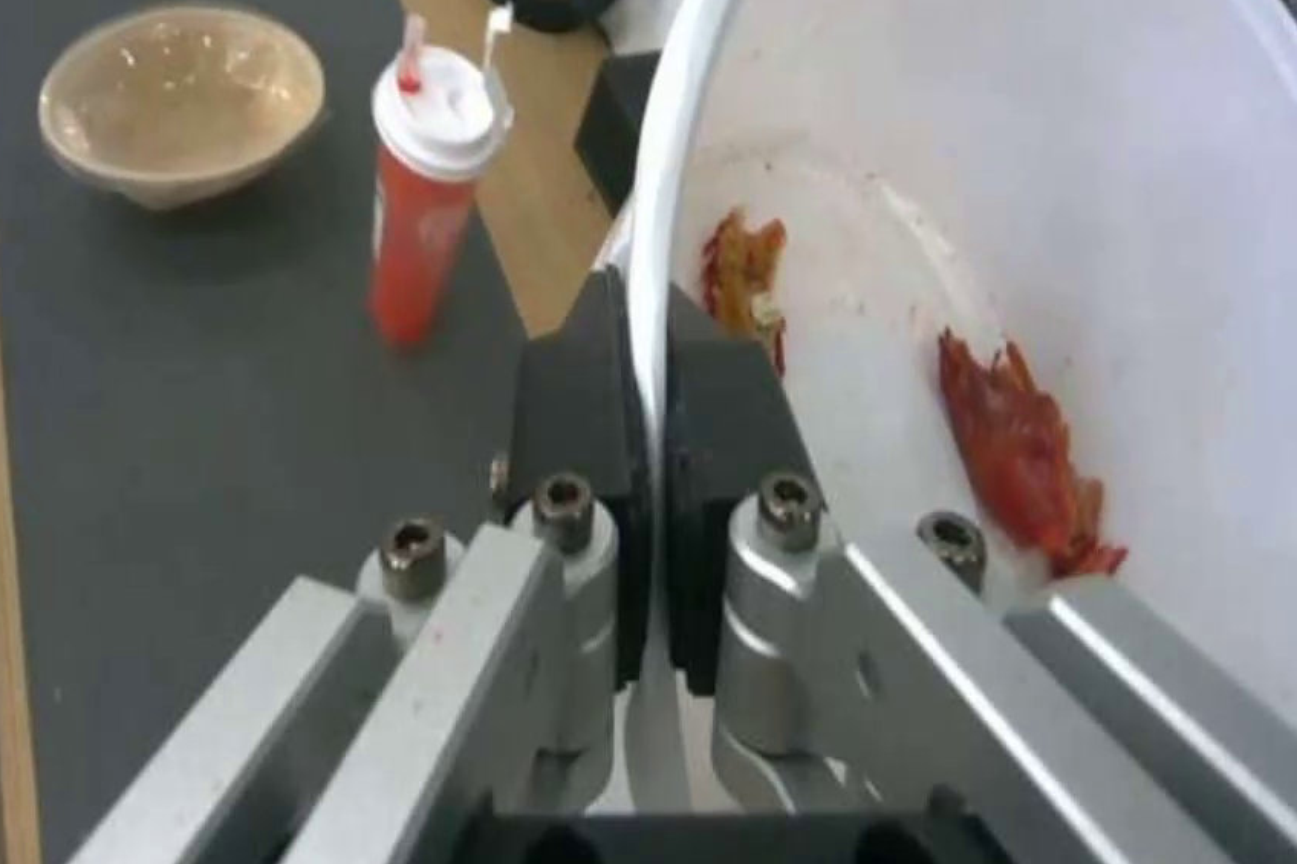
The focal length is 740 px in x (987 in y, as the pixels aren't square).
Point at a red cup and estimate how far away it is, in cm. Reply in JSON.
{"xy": [430, 210], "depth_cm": 53.5}
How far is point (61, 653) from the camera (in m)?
0.459
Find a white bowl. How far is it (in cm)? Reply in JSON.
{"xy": [1027, 222], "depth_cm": 21.6}
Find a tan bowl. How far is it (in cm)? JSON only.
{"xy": [182, 98], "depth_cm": 64.9}
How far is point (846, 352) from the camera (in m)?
0.208
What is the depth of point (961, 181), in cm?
21.7
